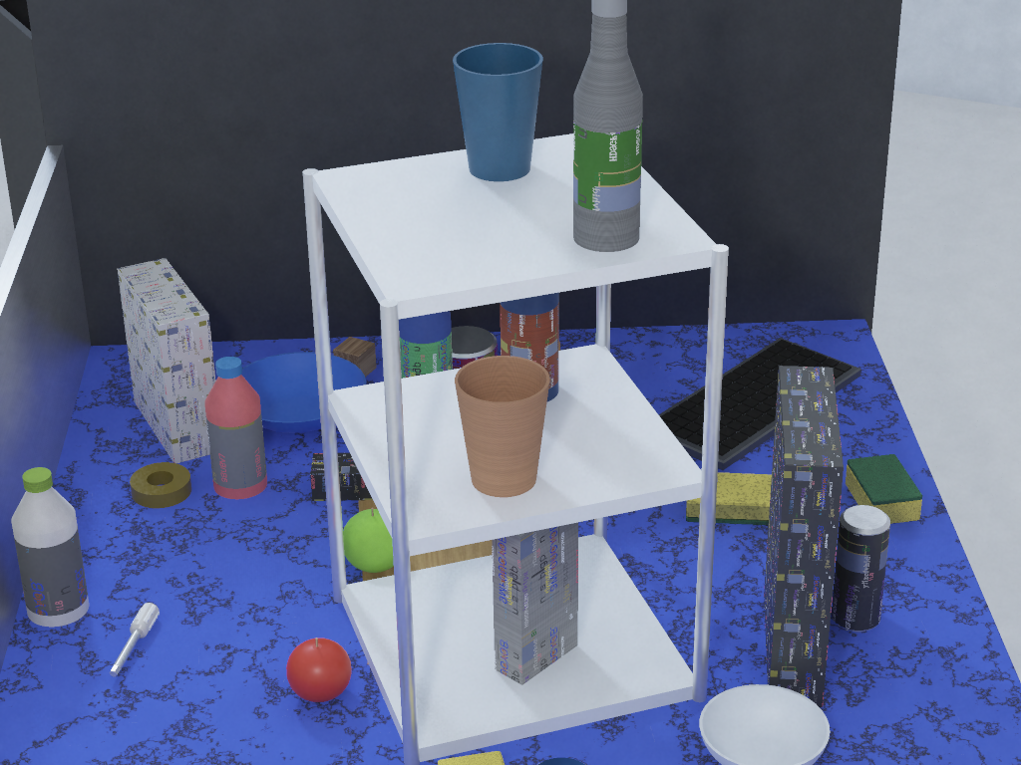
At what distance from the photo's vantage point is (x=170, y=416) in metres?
2.383

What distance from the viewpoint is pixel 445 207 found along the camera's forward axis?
183.9cm

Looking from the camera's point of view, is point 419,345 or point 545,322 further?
point 419,345

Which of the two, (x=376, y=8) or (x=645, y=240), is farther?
(x=376, y=8)

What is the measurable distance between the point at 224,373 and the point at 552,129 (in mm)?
568

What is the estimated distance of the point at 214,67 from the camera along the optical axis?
2.484 m

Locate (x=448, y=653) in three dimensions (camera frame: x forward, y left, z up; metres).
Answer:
(2.060, 0.065, -0.285)

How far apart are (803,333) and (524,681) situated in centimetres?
85.7

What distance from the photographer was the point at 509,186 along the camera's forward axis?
1.878 metres

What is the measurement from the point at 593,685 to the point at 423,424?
32.1 cm

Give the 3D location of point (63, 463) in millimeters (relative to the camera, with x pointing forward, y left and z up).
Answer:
(2422, 551, -100)

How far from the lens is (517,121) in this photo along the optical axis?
6.081 ft

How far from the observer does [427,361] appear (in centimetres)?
242.5

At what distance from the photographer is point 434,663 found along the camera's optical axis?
204.6cm

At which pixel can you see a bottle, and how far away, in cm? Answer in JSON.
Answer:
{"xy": [607, 137], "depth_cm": 169.9}

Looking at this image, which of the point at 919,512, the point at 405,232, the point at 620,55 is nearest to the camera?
the point at 620,55

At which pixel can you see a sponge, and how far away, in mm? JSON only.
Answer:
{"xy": [738, 499], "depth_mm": 2283}

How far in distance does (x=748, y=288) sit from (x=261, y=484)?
2.449 feet

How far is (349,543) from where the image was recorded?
7.170 feet
